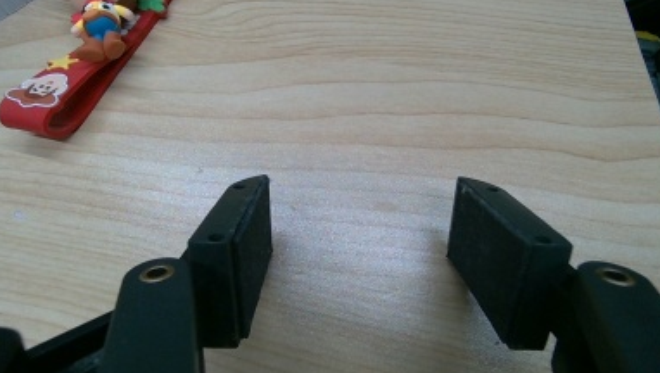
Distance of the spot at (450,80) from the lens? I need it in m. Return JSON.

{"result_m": 0.144}

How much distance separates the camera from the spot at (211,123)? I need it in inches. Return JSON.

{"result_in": 5.2}

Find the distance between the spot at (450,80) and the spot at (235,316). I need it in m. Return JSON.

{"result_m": 0.117}

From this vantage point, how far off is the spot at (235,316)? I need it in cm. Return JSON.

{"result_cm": 7.0}

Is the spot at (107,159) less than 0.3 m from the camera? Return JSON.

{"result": true}

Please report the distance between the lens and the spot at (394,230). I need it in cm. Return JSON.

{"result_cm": 11.2}

